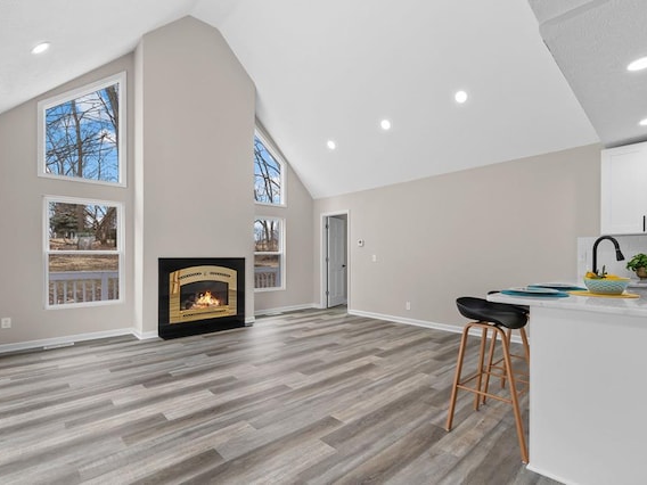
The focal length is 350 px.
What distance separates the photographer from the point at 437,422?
247cm

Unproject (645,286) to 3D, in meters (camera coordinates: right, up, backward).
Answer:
(2.89, -0.39, -3.04)

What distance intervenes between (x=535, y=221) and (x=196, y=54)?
5.41 metres

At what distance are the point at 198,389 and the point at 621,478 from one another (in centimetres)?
296

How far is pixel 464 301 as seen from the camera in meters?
2.53

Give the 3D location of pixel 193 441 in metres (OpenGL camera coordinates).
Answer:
(-0.84, -1.29, -2.32)

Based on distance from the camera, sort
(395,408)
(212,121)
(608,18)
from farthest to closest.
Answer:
(212,121), (395,408), (608,18)

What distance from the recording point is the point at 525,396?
9.57ft

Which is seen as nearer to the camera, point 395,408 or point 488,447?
point 488,447

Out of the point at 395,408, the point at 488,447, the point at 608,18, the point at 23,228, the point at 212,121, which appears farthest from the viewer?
the point at 212,121

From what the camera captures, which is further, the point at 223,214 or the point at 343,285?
the point at 343,285

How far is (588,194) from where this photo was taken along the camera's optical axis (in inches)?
156

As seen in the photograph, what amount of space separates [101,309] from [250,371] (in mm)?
2813

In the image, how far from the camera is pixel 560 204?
13.7 ft

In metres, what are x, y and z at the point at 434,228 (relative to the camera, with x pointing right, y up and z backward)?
(1.76, 0.22, -5.48)

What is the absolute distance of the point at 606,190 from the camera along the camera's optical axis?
360 centimetres

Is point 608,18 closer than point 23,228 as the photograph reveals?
Yes

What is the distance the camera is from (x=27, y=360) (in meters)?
4.07

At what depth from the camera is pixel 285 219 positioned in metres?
7.25

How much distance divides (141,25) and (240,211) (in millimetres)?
2740

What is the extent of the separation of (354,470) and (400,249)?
431 cm

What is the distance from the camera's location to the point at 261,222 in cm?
707

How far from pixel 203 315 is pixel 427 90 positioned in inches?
177
